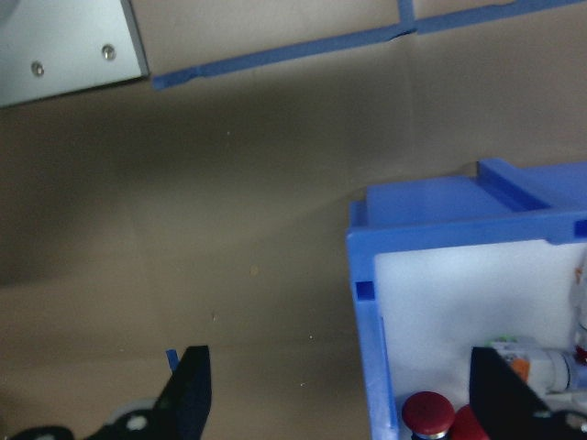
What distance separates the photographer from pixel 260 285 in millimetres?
361

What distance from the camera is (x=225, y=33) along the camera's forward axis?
12.03 inches

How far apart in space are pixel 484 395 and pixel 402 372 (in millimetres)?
227

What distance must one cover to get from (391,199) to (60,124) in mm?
265

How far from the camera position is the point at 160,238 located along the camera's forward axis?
359 millimetres

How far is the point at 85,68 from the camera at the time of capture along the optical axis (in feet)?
1.024

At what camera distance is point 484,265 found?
0.306 meters

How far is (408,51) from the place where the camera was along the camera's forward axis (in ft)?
0.969

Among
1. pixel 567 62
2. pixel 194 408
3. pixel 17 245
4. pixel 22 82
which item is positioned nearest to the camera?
pixel 194 408

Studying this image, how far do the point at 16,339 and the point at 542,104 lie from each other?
49.7 cm

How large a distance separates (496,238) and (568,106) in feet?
0.561

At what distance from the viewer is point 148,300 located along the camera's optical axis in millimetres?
378

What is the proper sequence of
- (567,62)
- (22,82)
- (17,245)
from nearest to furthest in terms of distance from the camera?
(567,62) < (22,82) < (17,245)

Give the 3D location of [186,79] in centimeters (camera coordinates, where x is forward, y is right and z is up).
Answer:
(31.7, -8.3, 10.6)

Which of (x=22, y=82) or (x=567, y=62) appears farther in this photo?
(x=22, y=82)

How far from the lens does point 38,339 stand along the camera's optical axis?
40.5 centimetres

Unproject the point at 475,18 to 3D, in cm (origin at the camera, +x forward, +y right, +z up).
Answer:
(28.4, 12.0, 13.6)

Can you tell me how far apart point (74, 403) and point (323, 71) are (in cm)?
39.7

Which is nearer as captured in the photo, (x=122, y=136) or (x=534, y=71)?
(x=534, y=71)

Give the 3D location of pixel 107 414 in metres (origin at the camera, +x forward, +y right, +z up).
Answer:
(0.423, -0.190, -0.195)

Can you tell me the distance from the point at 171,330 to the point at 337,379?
0.157 m

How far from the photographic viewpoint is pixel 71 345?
403mm

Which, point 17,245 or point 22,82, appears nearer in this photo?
point 22,82
